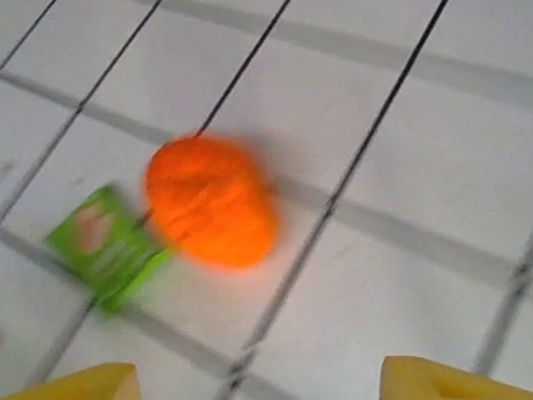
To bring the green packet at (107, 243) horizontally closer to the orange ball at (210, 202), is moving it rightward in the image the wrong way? no
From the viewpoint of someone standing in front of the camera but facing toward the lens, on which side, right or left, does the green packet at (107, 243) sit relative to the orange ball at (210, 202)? right
